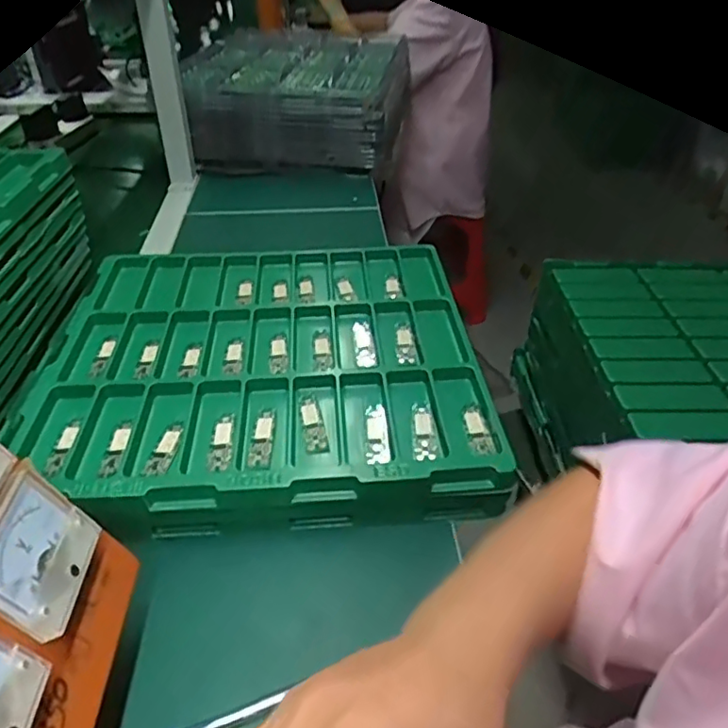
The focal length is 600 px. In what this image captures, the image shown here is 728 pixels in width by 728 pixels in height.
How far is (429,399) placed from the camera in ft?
1.73

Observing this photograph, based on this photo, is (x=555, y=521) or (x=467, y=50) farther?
(x=467, y=50)

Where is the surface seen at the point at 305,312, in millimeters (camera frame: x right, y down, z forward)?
(-63, -55, 637)

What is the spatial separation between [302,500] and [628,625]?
23.9 cm

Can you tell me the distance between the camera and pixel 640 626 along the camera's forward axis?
27.7 centimetres

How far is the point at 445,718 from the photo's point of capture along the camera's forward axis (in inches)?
7.35

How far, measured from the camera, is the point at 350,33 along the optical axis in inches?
53.50

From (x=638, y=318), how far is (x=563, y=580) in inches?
21.69

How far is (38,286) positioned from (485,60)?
1.31 m

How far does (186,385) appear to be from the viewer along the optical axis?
532 millimetres

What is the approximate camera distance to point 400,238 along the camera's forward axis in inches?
70.11

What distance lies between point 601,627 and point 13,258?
22.47 inches

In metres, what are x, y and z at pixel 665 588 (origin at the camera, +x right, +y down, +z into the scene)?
(0.135, 0.101, 0.267)

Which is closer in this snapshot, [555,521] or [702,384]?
[555,521]

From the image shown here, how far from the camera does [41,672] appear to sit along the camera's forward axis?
0.889ft

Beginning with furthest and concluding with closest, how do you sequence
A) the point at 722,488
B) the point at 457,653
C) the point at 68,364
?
the point at 68,364
the point at 722,488
the point at 457,653

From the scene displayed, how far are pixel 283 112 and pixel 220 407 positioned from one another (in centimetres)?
63.4

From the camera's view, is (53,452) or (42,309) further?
(42,309)

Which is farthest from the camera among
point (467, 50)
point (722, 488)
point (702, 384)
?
point (467, 50)

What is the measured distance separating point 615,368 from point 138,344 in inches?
19.53

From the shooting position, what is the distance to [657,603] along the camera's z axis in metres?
0.27

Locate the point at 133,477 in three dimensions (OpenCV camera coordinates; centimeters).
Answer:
(-17.3, 8.5, 44.9)

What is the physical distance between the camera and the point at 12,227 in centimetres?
55.8
